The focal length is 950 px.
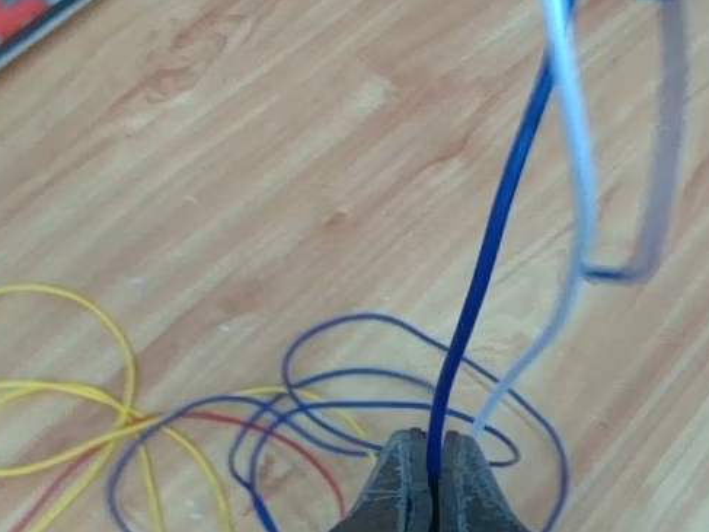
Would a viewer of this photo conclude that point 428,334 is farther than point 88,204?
No

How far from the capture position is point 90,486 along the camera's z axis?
33.6cm

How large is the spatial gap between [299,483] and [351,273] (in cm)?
8.7

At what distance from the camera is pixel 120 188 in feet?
1.295

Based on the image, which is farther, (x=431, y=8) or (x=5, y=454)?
(x=431, y=8)

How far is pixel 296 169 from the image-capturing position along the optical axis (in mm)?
400

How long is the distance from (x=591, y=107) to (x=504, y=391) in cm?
14.6

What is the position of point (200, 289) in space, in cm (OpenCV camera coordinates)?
(-5.9, 1.0, 37.3)

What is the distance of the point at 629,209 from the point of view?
393 mm

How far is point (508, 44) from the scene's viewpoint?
0.435 m

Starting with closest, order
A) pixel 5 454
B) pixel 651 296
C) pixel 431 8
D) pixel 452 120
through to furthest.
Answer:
pixel 5 454 < pixel 651 296 < pixel 452 120 < pixel 431 8

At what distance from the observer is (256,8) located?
17.42 inches

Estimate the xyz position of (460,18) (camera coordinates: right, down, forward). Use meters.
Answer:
(0.050, -0.113, 0.442)

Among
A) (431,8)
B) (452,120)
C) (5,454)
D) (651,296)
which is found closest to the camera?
(5,454)

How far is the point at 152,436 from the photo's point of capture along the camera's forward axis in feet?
1.131

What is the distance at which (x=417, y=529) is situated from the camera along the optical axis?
4.02 inches

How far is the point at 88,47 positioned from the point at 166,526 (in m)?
0.216

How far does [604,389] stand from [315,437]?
0.112 metres

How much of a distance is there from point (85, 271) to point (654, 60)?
26.6 centimetres

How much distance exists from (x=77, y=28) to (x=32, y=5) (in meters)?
0.021

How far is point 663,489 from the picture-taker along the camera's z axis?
1.099 ft

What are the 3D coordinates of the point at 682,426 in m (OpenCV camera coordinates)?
(0.125, 0.061, 0.347)

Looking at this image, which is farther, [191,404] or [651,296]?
[651,296]
